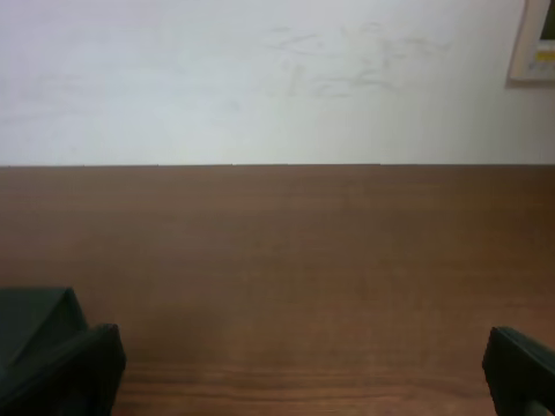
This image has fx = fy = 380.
Depth of the point at <64, 376> from the viewer? Report lengths in cm.
7.6 centimetres
Depth of the white wall near <227, 81> from the viewer? Report lengths in cm.
57.1 centimetres
Depth of the point at <53, 43> from the viewer? Report lengths in cm.
55.4 centimetres
Depth of the point at <280, 369> from the viewer? Report lengths in cm.
28.7 centimetres
Depth of the point at <253, 347> from the viewer? Report lengths in cm.
30.6 centimetres
Depth of the point at <14, 250> from the viewer? Report lengths in cm.
44.2 centimetres
Give me the depth of the point at <367, 31>. Report lengths in cm.
52.4 centimetres
Roughly how far is the point at <367, 31> from the white wall near <227, 81> in the actual scene? Report lengths in cm.
21.7 centimetres
